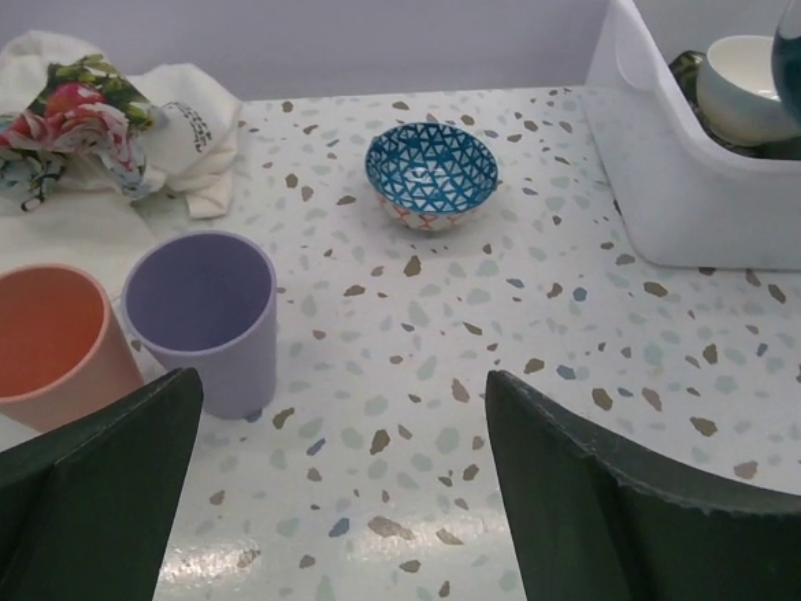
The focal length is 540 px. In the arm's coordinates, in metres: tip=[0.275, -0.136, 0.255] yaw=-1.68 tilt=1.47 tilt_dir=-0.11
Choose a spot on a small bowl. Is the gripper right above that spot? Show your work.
Small bowl: pixel (431, 173)
Where the gripper would land: (345, 554)
Gap right in the image ≈ 0.076 m
Gap up in the image ≈ 0.336 m
Image right, in the arm's axes = (cos(yaw), sin(yaw)) = (cos(-1.68), sin(-1.68)) = (-0.109, -0.994)
Image up, in the arm's axes = (-sin(yaw), cos(yaw)) = (0.994, -0.109)
Move = gap right · image right + gap up · image up = 0.076 · (-0.109, -0.994) + 0.336 · (0.994, -0.109) = (0.326, -0.112) m
Target = tip + move = (0.275, -0.136) + (0.326, -0.112) = (0.601, -0.248) m
Distance to move = √(0.326² + (-0.112)²) = 0.345 m
Lined up (within 0.02 m)? 0.345 ≥ 0.02, so no
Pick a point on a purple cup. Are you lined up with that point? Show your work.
Purple cup: pixel (200, 296)
Where the gripper would land: (345, 554)
Gap right in the image ≈ -0.100 m
Gap up in the image ≈ 0.144 m
Image right, in the arm's axes = (cos(yaw), sin(yaw)) = (cos(-1.68), sin(-1.68)) = (-0.109, -0.994)
Image up, in the arm's axes = (-sin(yaw), cos(yaw)) = (0.994, -0.109)
Move = gap right · image right + gap up · image up = -0.100 · (-0.109, -0.994) + 0.144 · (0.994, -0.109) = (0.154, 0.084) m
Target = tip + move = (0.275, -0.136) + (0.154, 0.084) = (0.429, -0.052) m
Distance to move = √(0.154² + 0.084²) = 0.175 m
Lined up (within 0.02 m)? 0.175 ≥ 0.02, so no
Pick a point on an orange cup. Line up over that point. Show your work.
Orange cup: pixel (32, 347)
Where the gripper would land: (345, 554)
Gap right in the image ≈ -0.202 m
Gap up in the image ≈ 0.106 m
Image right, in the arm's axes = (cos(yaw), sin(yaw)) = (cos(-1.68), sin(-1.68)) = (-0.109, -0.994)
Image up, in the arm's axes = (-sin(yaw), cos(yaw)) = (0.994, -0.109)
Move = gap right · image right + gap up · image up = -0.202 · (-0.109, -0.994) + 0.106 · (0.994, -0.109) = (0.127, 0.189) m
Target = tip + move = (0.275, -0.136) + (0.127, 0.189) = (0.402, 0.053) m
Distance to move = √(0.127² + 0.189²) = 0.228 m
Already lined up (within 0.02 m)? 0.228 ≥ 0.02, so no
